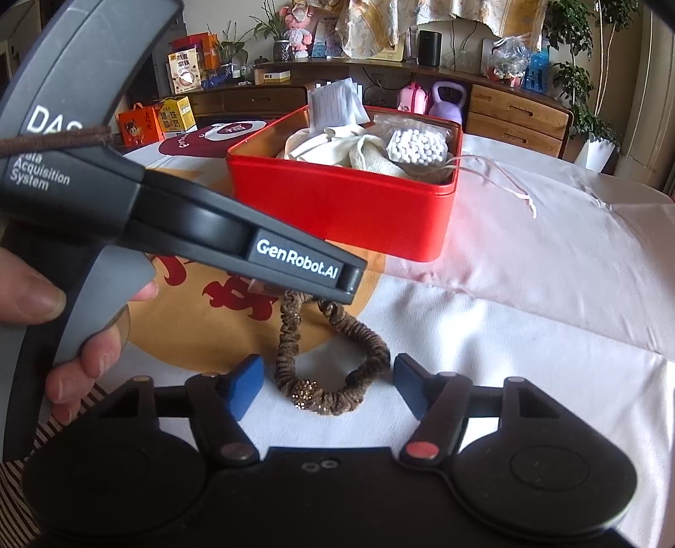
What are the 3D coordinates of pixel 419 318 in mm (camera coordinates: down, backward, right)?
(18, -177, 52)

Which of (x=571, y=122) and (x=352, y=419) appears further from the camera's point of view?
(x=571, y=122)

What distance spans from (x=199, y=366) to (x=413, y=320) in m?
0.125

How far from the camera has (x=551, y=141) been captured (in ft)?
3.555

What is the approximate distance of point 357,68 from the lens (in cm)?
142.5

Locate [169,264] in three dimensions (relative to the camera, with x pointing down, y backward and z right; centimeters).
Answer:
(-1.8, -22.1, -12.5)

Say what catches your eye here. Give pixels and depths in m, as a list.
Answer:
- brown scrunchie (333,362): 0.164 m
- table (527,295): 0.195 m

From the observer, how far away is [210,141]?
0.420m

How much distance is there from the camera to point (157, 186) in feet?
0.227

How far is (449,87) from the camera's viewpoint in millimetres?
1185

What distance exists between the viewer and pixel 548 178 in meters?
0.336

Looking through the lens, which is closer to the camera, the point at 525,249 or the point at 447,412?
the point at 447,412

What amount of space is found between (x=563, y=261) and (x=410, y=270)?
14.9 centimetres

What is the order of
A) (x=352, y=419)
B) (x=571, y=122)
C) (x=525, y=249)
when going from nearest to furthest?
(x=352, y=419) → (x=525, y=249) → (x=571, y=122)

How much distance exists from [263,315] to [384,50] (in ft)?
5.645

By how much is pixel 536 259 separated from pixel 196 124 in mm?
2217

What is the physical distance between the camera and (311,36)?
4.626 feet

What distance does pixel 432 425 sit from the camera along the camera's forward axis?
0.066 m
